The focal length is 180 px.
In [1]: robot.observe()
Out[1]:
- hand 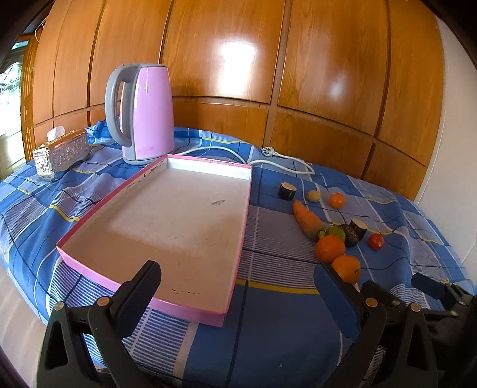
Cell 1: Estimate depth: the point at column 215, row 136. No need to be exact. ~54 centimetres
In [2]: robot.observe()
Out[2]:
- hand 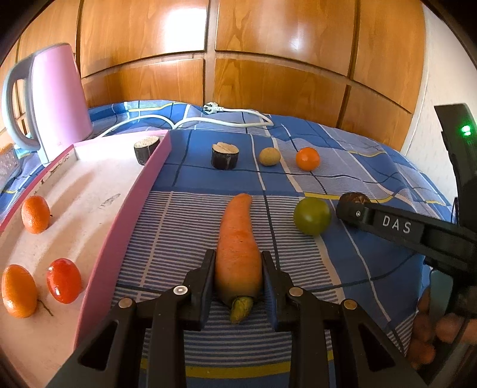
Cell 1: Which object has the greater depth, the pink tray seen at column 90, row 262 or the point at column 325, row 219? the point at column 325, row 219
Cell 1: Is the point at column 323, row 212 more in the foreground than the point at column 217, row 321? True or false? false
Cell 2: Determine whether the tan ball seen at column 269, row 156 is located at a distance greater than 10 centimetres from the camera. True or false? true
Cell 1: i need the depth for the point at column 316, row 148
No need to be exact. ~54 centimetres
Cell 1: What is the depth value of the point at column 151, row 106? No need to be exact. ~32 centimetres
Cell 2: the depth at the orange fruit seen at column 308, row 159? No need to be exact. ~22 centimetres
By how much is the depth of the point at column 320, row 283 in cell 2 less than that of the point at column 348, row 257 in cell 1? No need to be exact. 6 centimetres
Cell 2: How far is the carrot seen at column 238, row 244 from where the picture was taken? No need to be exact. ~11 centimetres
